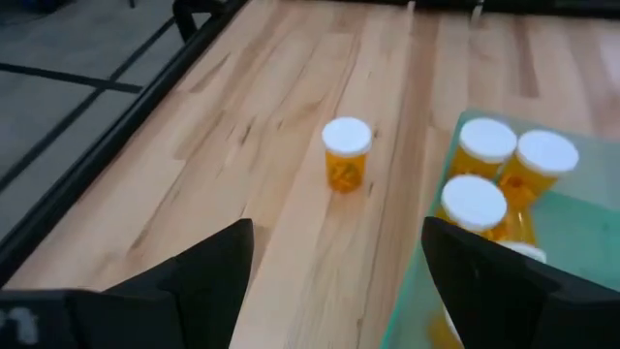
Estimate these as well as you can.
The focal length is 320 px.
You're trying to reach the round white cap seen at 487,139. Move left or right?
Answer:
Right
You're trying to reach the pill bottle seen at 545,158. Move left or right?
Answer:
Right
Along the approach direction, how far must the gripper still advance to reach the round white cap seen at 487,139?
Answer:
0.168 metres
